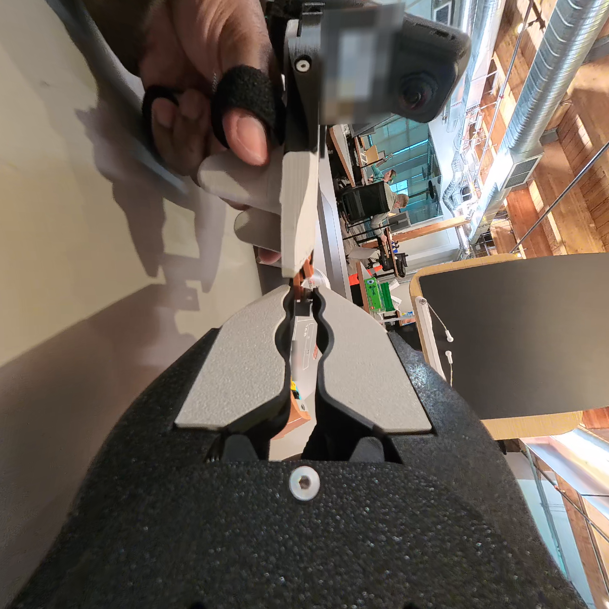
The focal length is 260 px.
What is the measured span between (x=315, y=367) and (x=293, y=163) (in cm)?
27.3

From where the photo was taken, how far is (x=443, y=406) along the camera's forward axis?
2.75 inches

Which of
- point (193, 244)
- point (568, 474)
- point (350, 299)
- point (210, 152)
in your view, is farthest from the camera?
point (568, 474)

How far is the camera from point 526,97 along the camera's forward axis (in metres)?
2.885

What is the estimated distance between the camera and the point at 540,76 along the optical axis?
258.6 cm

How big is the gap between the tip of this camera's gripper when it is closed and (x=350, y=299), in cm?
52.9

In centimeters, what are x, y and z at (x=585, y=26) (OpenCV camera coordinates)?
(228.5, -226.0, 207.9)

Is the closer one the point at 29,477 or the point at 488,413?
the point at 29,477

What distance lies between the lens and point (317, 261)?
18.64 inches

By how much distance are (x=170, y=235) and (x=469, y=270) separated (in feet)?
1.835

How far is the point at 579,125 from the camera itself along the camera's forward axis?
337.9cm

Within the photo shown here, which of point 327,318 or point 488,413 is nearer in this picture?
point 327,318

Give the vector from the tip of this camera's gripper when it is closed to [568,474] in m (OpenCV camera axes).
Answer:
(3.817, 2.473, 3.549)

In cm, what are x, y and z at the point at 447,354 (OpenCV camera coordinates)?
(27.7, 9.7, 49.7)

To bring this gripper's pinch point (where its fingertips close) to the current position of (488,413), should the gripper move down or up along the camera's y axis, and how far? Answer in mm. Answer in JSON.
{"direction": "down", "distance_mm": 209}

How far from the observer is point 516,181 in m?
3.843

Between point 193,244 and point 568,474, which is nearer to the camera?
point 193,244

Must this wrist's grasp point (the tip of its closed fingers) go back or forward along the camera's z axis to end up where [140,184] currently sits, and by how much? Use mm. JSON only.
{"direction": "forward", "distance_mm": 18}

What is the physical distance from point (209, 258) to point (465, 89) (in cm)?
708.8

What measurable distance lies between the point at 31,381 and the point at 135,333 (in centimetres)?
4.5

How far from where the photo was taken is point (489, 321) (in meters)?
0.503

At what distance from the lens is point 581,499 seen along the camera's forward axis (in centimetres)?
414.6

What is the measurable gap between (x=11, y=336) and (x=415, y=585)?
14.5 cm

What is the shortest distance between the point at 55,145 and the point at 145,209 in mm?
46

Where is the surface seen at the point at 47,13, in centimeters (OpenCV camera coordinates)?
(-13.4, -15.2, 13.3)

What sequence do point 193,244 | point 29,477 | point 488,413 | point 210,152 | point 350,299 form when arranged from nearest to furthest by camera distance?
point 29,477, point 210,152, point 193,244, point 488,413, point 350,299

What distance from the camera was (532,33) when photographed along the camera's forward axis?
12.118 feet
